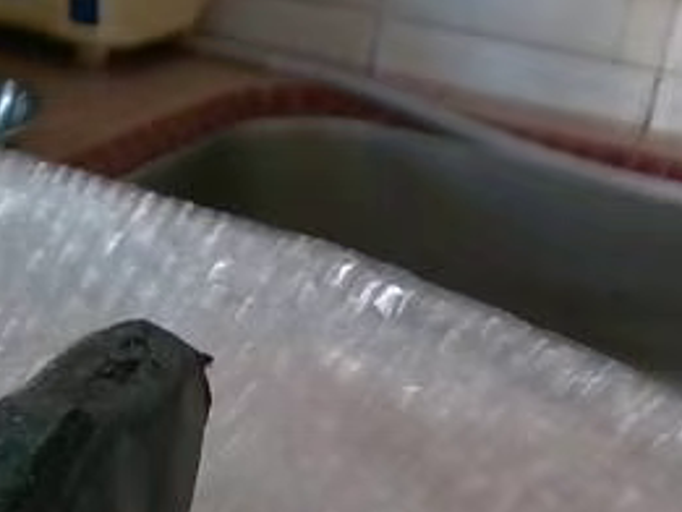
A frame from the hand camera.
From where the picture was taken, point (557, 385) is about 26 centimetres away.
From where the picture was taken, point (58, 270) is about 31 centimetres away.
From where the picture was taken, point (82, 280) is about 31 centimetres away.
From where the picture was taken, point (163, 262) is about 31 centimetres away.
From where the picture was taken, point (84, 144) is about 52 centimetres away.
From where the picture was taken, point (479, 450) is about 24 centimetres away.
